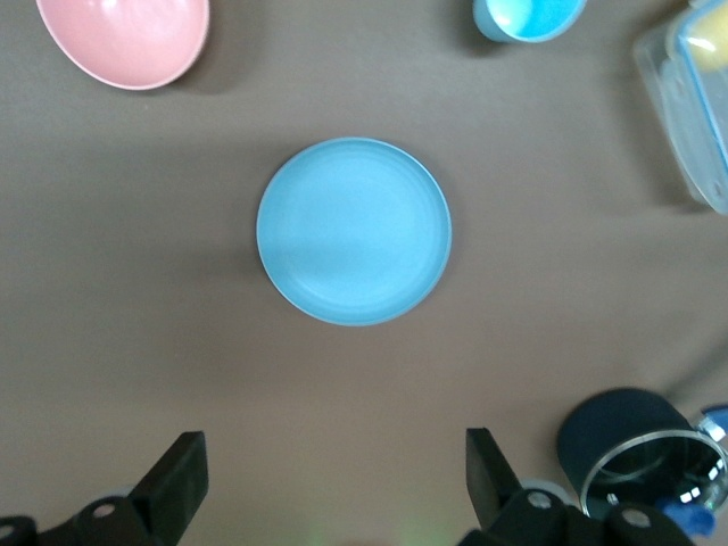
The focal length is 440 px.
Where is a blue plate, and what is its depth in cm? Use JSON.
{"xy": [355, 232], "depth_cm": 47.6}
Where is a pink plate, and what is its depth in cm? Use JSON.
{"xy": [134, 44], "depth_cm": 40.0}
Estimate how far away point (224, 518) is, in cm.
61.8
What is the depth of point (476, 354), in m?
0.53
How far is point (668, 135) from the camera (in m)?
0.43
